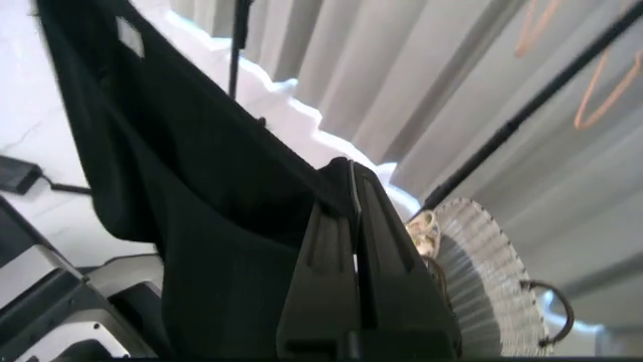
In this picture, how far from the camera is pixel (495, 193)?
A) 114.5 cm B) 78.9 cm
A
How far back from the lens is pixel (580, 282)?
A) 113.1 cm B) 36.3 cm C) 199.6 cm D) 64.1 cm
A
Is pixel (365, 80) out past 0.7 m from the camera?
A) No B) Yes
B
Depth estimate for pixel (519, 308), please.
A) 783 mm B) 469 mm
A
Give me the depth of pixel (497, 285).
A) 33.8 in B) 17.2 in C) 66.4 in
A
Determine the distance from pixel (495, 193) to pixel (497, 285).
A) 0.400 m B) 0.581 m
A
